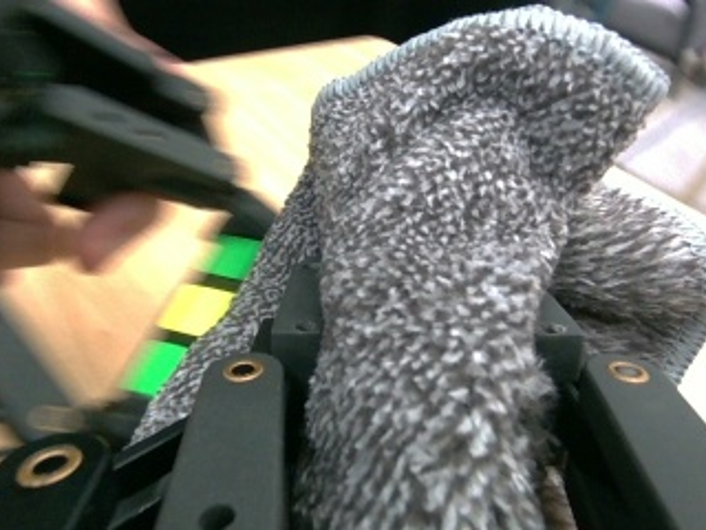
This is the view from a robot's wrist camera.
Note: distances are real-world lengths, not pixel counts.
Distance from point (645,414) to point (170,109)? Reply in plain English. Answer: 5.0 inches
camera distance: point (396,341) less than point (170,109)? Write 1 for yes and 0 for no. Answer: 1
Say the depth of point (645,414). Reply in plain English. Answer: Approximately 2.4 inches.
